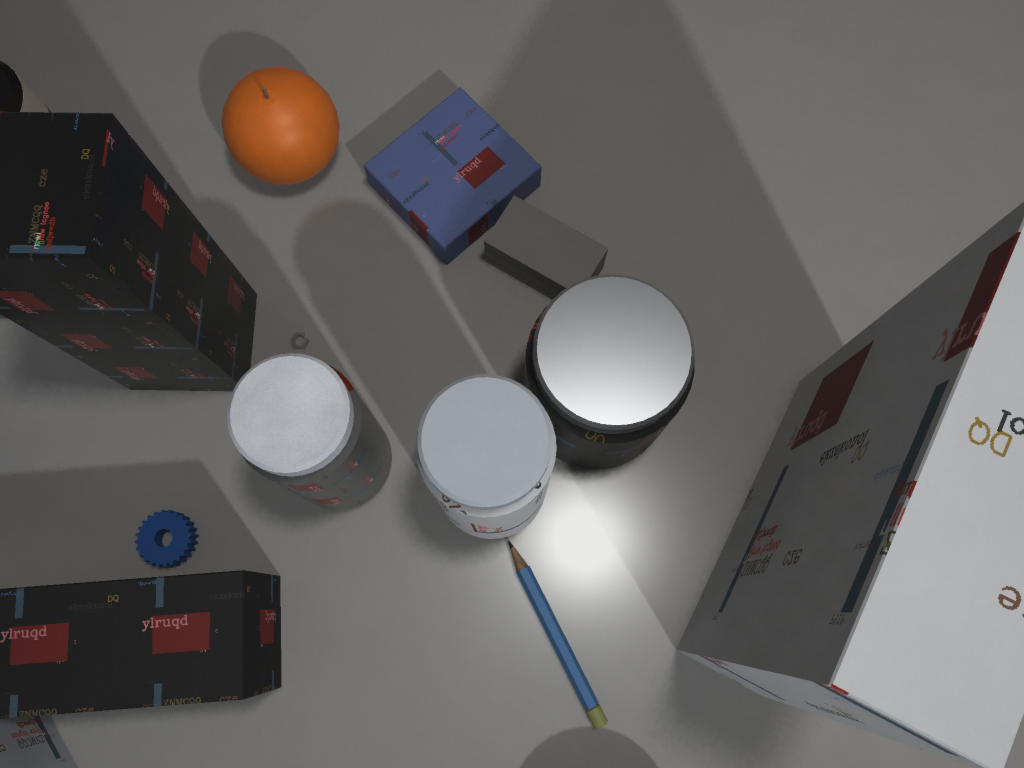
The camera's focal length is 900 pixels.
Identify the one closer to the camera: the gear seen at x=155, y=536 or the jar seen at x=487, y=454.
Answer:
jar
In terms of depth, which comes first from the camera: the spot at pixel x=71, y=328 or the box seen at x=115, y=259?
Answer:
box seen at x=115, y=259
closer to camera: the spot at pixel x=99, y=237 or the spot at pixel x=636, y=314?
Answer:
spot at pixel x=99, y=237
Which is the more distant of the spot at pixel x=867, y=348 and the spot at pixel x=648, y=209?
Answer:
spot at pixel x=648, y=209
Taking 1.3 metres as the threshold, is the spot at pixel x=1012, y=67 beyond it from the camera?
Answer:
No.
